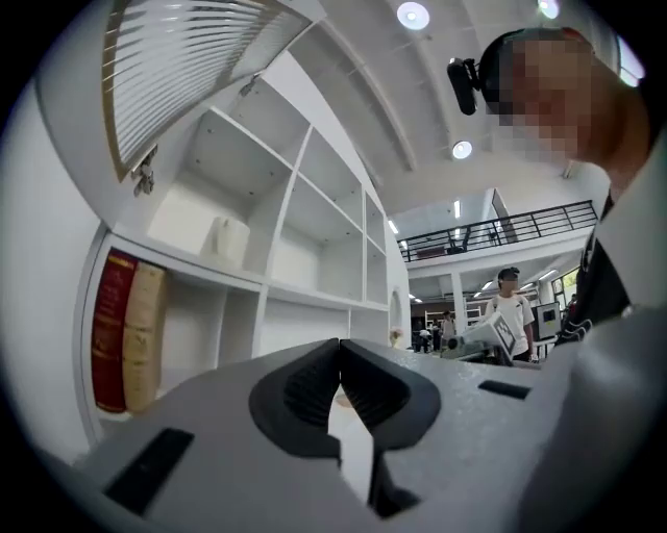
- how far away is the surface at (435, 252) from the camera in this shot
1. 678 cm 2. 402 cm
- 2
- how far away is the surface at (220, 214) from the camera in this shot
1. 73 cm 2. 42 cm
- 2
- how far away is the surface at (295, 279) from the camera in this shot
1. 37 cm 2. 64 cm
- 2
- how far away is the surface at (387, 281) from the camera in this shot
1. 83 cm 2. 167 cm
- 1
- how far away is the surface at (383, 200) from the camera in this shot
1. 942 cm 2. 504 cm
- 2
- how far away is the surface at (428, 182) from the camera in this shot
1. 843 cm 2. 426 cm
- 2
